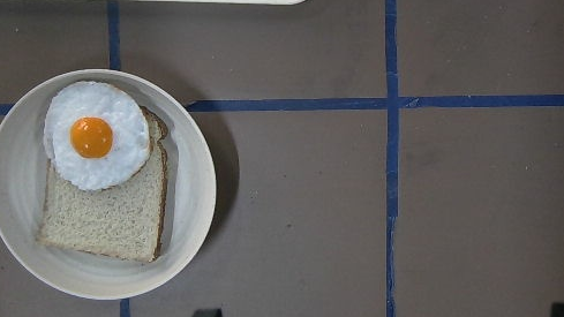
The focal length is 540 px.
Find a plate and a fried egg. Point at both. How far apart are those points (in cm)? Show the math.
Plate: pixel (16, 159), depth ≈ 46.5 cm
Fried egg: pixel (96, 129), depth ≈ 44.5 cm
Gap in the image plane ≈ 8.3 cm
Depth gap = 46.5 − 44.5 = 2.0 cm
Distance = √(gap in the image plane² + depth gap²) = √(8.3² + 2.0²) = 8.5 cm
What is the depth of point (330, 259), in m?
0.480
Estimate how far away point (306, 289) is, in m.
0.483
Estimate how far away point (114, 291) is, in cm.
46.6
